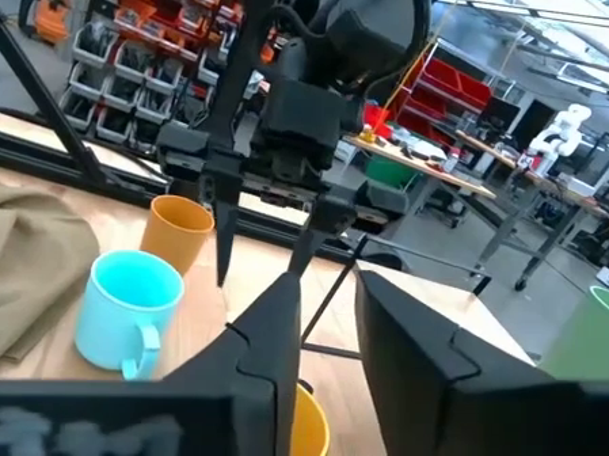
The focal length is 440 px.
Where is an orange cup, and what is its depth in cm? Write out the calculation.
Location: (178, 230)
Edge pixels: (151, 217), (201, 246)
Span in the image = sqrt((201 - 151)^2 + (246 - 217)^2) = 58 px
True span ≈ 6.8 cm
Depth = focal length * true span / span in the image = 440 * 6.8 / 58 = 51.6 cm
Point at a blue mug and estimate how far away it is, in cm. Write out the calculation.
Location: (136, 287)
Edge pixels: (103, 368), (147, 253)
Span in the image = sqrt((147 - 103)^2 + (368 - 253)^2) = 123 px
True span ≈ 11.4 cm
Depth = focal length * true span / span in the image = 440 * 11.4 / 123 = 40.8 cm
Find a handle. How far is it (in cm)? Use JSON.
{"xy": [133, 365], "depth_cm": 39.0}
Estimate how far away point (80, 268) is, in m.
0.469
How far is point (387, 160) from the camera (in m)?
4.281
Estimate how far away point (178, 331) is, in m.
0.499
